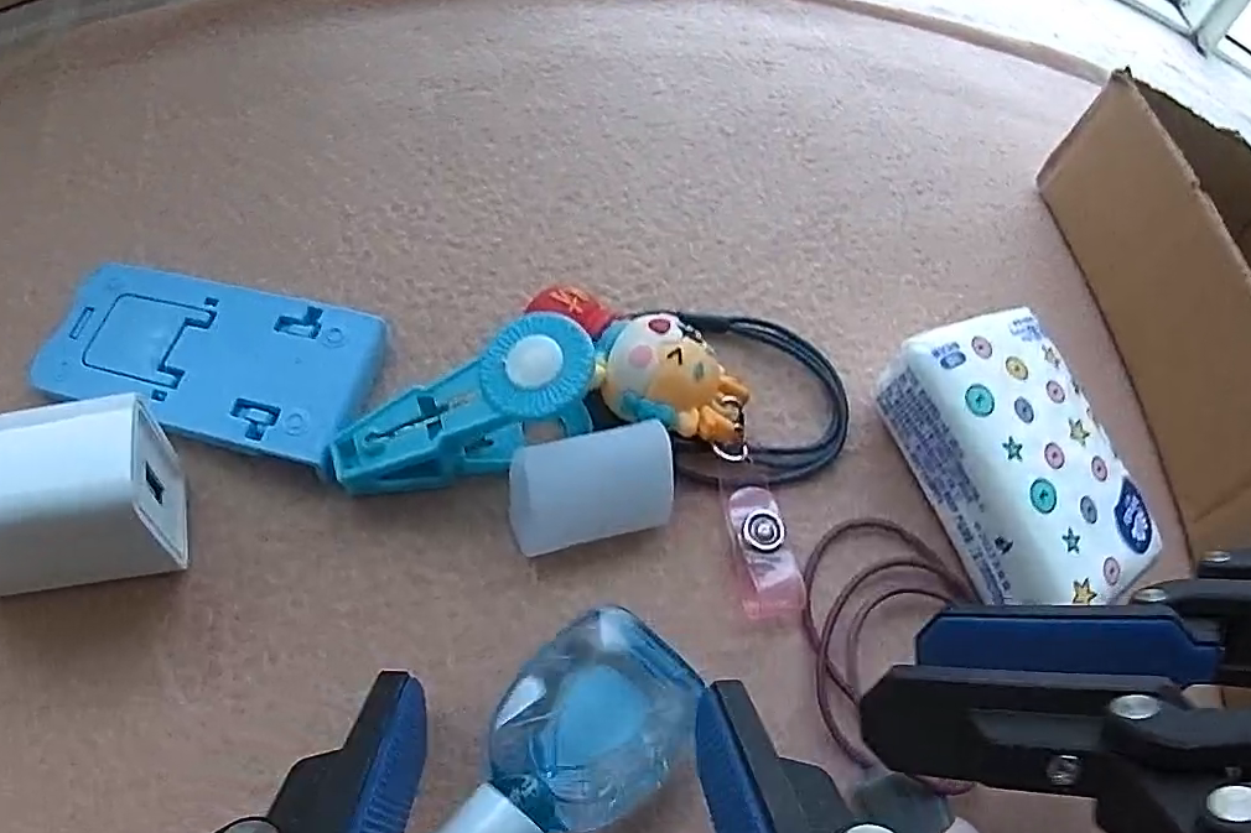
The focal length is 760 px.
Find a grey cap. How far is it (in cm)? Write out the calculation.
Position in the image: (591, 488)
Opposite edges: (508, 508), (673, 469)
Span in the image = √((673 − 508)² + (508 − 469)²) = 170 px
Actual span ≈ 2.8 cm
Distance from the camera = focal length × actual span ÷ span in the image = 760 × 2.8 ÷ 170 = 12.5 cm
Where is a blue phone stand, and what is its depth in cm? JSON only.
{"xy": [211, 362], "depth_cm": 13.1}
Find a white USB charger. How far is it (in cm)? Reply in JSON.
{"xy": [43, 498], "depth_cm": 9.1}
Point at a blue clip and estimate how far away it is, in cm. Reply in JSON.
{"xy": [458, 423], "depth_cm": 12.1}
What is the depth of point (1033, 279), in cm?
19.7
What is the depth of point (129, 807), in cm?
10.5
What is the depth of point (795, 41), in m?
0.229
